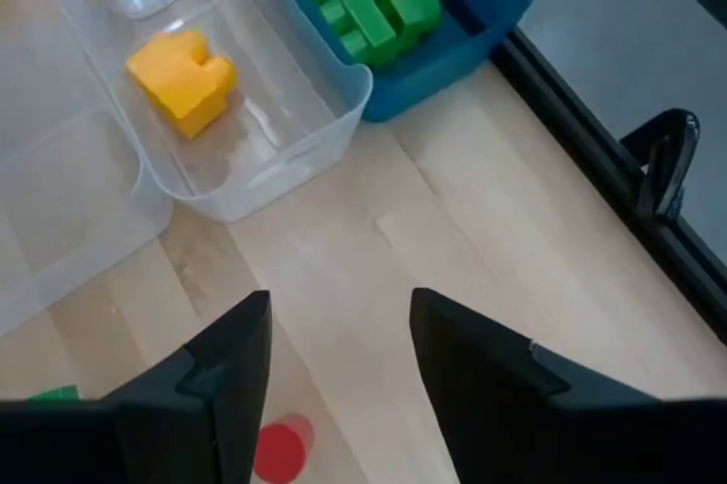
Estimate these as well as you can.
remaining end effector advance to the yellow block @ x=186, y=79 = 231mm
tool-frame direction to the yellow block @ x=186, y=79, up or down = up
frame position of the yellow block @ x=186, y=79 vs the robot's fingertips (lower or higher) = higher
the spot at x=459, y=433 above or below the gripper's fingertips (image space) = below
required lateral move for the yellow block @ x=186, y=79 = left
